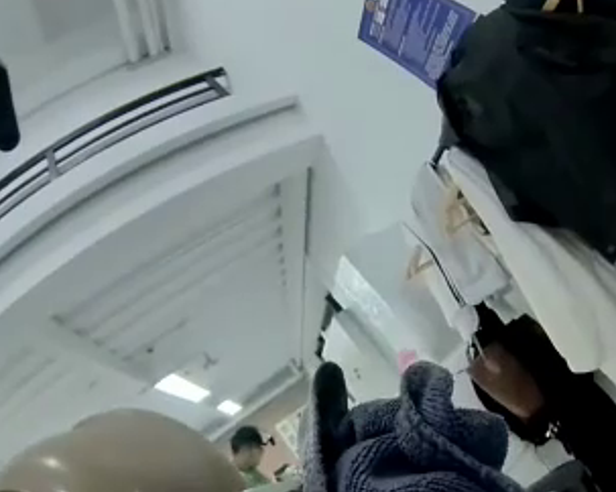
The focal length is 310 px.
Depth of the cloth at pixel (395, 462) from the viewer (m)?
0.07
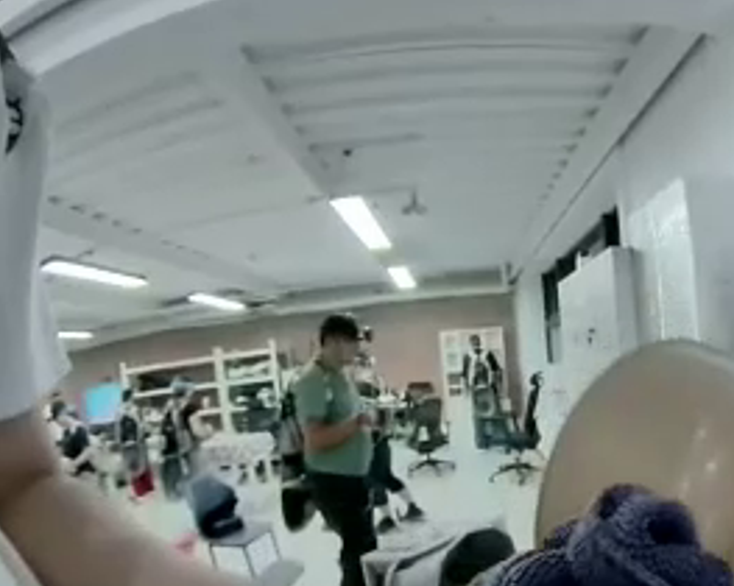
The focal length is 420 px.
Depth of the spot at (252, 76) from the viewer (m)?
2.23
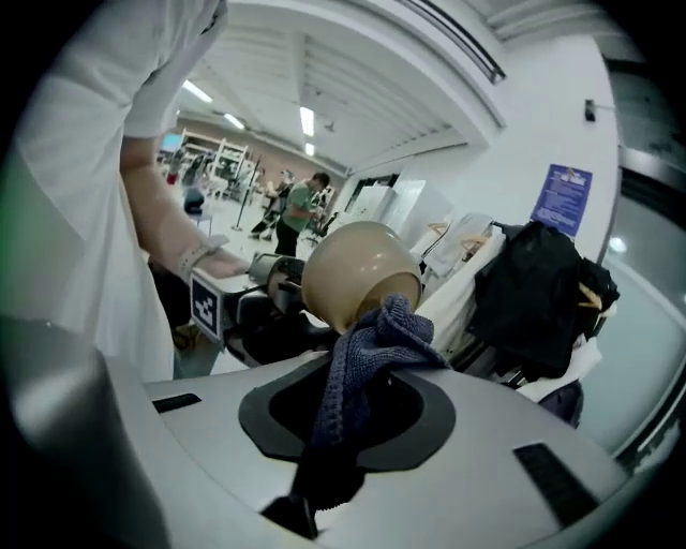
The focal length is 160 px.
Depth of the cloth at pixel (359, 369) from the viewer (m)?
0.08
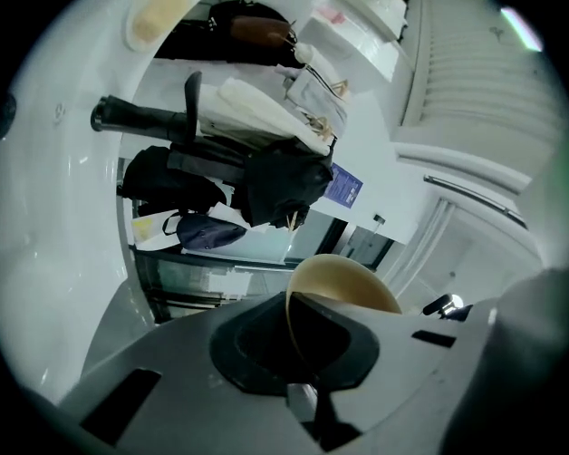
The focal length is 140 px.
Depth of the bowl at pixel (342, 280) from the viewer (m)?
0.13
